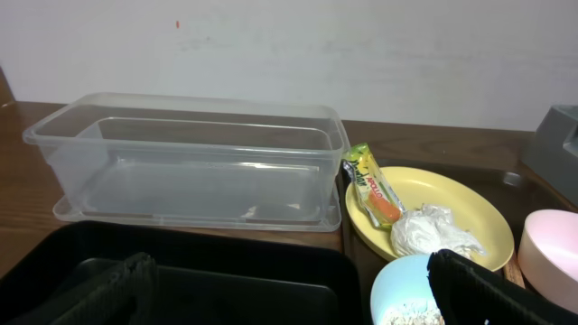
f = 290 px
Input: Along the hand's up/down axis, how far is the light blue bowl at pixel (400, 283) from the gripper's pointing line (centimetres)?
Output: 14.2 cm down.
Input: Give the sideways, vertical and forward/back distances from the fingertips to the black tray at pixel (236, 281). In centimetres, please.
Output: 5.1 cm to the left; 14.7 cm down; 12.5 cm forward.
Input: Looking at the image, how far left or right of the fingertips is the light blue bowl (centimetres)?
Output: 10.0 cm to the right.
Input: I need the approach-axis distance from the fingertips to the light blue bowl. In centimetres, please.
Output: 11.9 cm.
